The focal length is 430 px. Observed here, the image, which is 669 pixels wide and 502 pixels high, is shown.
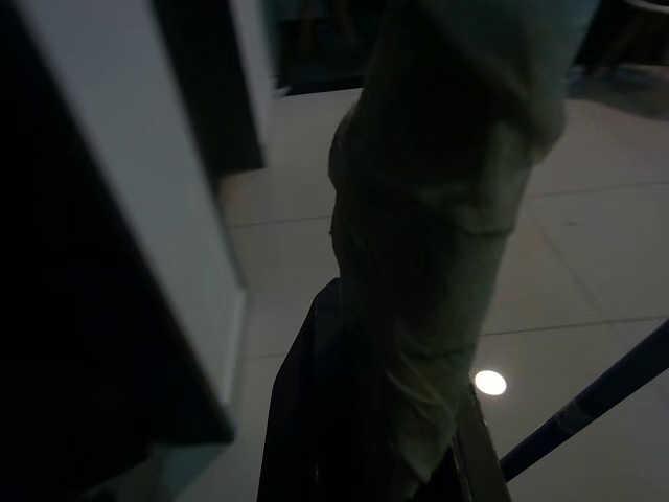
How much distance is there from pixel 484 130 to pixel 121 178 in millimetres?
498

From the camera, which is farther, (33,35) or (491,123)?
(33,35)

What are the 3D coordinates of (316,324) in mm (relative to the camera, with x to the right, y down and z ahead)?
(-4, 14, 80)

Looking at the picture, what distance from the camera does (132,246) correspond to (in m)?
0.491

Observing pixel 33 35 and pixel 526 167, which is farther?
pixel 33 35

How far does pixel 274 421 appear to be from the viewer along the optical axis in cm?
7.3

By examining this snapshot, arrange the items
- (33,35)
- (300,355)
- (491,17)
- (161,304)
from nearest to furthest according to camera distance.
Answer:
(491,17)
(300,355)
(33,35)
(161,304)

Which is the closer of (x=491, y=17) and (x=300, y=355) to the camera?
(x=491, y=17)

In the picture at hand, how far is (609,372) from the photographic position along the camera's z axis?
12.13 inches

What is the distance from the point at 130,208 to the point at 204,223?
0.293m

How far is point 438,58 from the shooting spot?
0.050 m

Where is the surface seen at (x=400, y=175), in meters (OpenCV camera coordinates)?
(0.008, -0.010, 0.057)

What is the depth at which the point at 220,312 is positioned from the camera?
80.4 centimetres

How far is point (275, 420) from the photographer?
73mm

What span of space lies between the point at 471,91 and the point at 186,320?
634 millimetres

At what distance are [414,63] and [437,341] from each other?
0.125ft

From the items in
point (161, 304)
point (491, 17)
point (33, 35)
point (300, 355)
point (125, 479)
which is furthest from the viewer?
point (125, 479)

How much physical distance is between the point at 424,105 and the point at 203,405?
2.500 ft

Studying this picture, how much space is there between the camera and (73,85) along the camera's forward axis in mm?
394

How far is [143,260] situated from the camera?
51.0 centimetres

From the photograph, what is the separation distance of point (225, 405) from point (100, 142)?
51.2 centimetres

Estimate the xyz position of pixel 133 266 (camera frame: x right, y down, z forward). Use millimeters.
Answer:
(-243, 20, 503)

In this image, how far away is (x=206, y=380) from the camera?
0.689 metres
